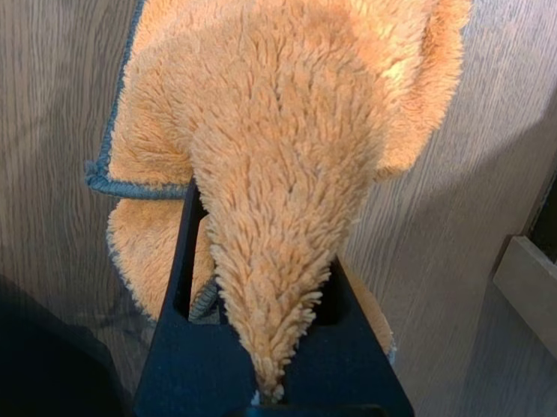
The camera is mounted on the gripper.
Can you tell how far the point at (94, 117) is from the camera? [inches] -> About 17.3 in
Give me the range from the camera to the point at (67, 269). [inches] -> About 20.1 in
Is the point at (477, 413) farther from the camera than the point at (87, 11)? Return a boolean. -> True
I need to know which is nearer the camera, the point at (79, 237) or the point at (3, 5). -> The point at (3, 5)
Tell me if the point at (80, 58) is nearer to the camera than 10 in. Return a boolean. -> False
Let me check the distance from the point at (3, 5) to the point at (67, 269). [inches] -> About 10.9 in
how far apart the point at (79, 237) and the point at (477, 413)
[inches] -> About 22.8 in
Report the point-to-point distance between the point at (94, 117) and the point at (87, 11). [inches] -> About 3.8 in
